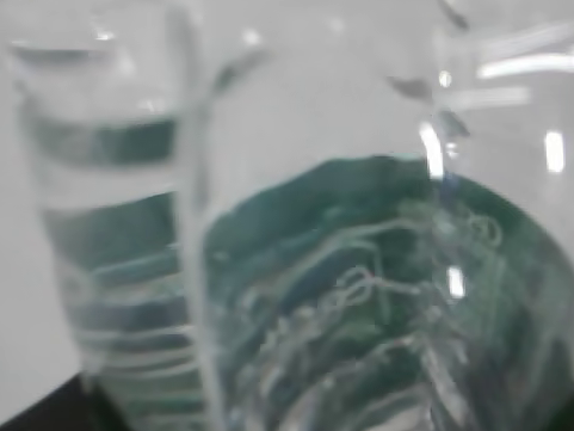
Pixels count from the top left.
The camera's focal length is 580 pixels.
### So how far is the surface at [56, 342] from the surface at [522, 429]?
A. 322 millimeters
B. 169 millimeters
A

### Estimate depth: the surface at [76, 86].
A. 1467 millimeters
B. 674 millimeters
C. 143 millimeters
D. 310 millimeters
D

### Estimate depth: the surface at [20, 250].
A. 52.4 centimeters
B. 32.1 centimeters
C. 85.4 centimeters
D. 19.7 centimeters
B

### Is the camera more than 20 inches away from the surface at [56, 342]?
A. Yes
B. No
B

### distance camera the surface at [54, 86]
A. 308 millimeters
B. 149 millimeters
A

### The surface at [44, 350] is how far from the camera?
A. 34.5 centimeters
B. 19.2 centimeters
A

